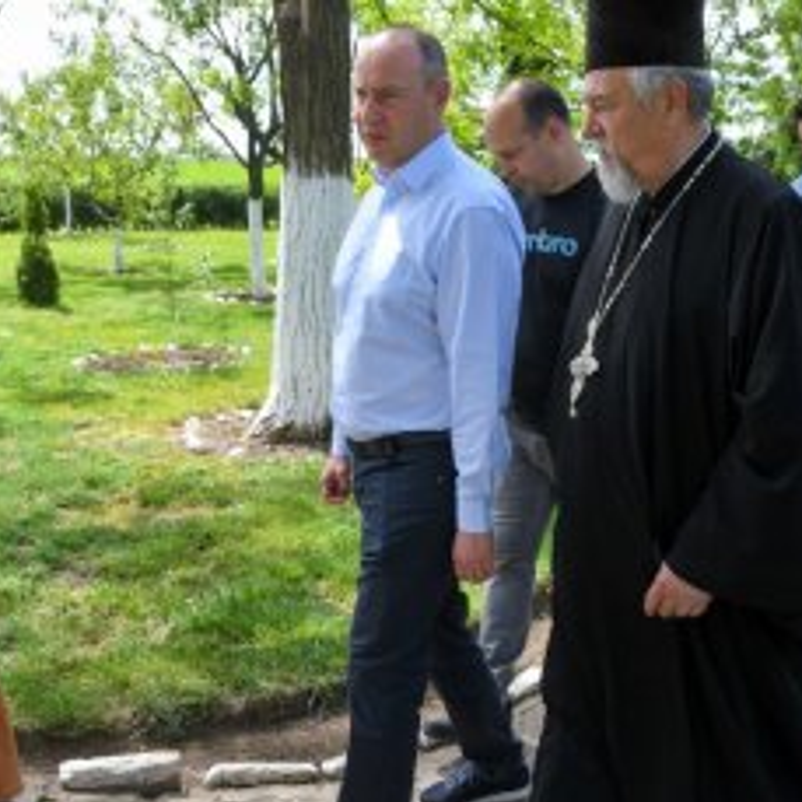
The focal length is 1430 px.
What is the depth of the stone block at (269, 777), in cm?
432.4
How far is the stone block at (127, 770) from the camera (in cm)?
427.3
